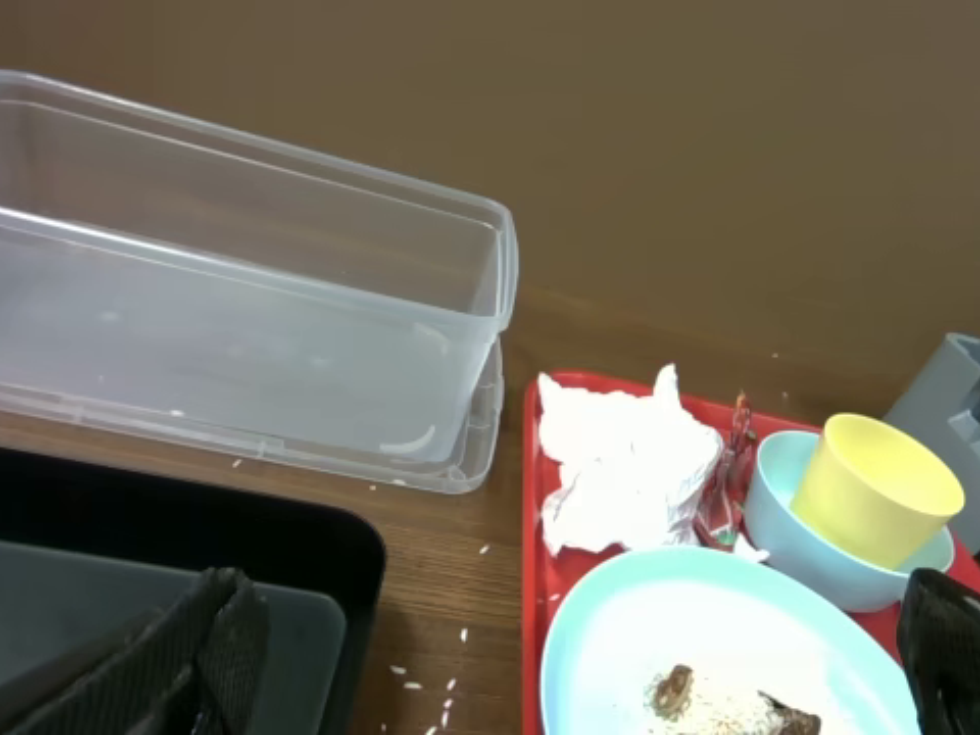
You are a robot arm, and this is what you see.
The left/right displacement of the light blue bowl at 827,562 relative to the tool tip is thirteen centimetres right.
In the pointing direction, the distance still to close between the jaws and the light blue bowl at 827,562 is nineteen centimetres.
